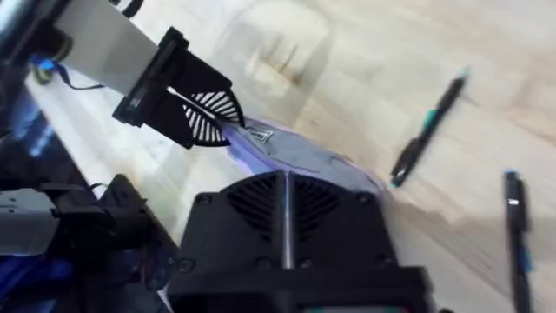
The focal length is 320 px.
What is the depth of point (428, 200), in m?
0.332
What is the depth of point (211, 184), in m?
0.460
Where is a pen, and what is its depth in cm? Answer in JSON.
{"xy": [408, 159], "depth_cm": 33.7}
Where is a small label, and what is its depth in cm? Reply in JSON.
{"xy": [261, 135], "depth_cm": 36.1}
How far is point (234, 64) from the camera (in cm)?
47.9
